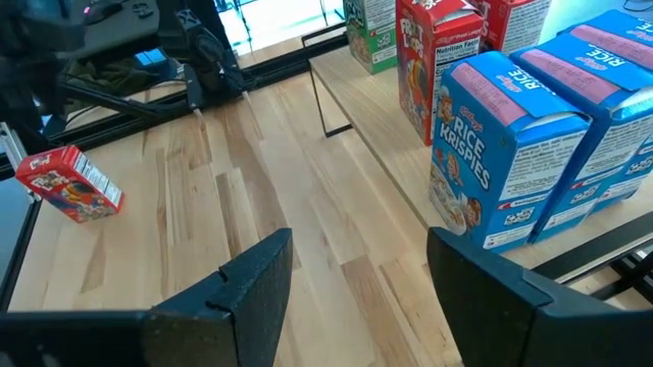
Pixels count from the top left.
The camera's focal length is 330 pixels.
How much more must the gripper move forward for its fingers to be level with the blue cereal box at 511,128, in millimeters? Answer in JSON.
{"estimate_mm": 58}
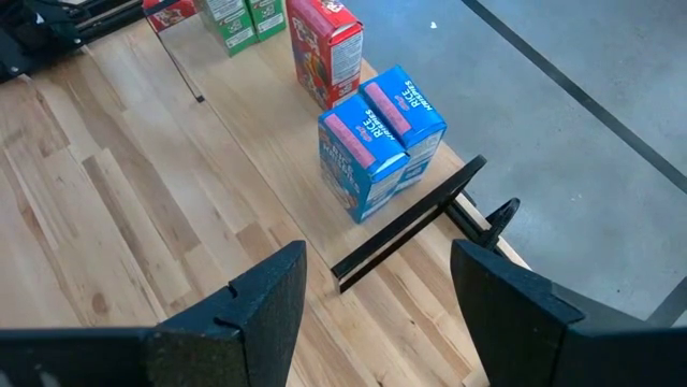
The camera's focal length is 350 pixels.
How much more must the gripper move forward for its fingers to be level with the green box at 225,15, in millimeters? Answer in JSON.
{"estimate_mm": 346}
